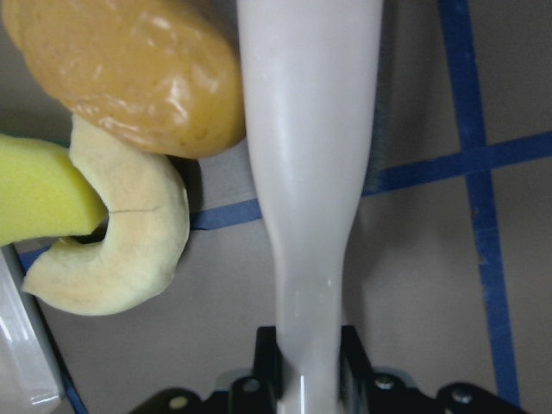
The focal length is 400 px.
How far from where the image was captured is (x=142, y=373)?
0.23 meters

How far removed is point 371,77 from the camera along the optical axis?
128 millimetres

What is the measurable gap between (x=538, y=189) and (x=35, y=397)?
11.15 inches

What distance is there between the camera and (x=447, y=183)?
0.568 feet

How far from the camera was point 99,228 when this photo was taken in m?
0.19

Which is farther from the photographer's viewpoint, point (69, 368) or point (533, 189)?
point (69, 368)

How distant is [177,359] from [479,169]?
18.6 cm

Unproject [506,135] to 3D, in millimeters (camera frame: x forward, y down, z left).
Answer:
(164, -28, -93)

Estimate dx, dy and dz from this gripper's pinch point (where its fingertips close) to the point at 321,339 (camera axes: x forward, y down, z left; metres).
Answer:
(-0.027, -0.015, -0.003)

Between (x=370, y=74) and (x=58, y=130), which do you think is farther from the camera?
(x=58, y=130)

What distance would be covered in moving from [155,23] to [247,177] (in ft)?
0.25

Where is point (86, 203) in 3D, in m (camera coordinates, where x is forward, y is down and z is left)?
(0.173, 0.000, 0.085)

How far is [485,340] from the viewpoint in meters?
0.20

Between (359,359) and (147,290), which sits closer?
(359,359)

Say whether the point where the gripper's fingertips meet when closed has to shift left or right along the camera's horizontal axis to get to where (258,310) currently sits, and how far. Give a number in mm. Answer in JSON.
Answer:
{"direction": "left", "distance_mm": 23}

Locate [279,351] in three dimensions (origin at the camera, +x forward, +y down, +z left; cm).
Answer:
(13.8, 5.1, 0.1)

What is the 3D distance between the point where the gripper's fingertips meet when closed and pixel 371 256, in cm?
5.6

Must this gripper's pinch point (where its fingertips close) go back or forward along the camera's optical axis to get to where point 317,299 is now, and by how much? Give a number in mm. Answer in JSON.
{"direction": "back", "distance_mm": 26}

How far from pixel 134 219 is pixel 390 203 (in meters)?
0.11

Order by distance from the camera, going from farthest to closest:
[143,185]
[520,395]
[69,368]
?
[69,368] > [520,395] > [143,185]

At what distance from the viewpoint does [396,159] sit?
0.17 metres

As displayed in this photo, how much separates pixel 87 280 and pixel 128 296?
2.1cm

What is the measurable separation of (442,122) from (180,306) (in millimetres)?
158

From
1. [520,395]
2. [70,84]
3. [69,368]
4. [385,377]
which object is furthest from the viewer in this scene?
[69,368]

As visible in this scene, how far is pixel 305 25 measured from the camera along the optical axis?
117 mm

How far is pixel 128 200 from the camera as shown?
167 mm

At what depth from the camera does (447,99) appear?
16.2cm
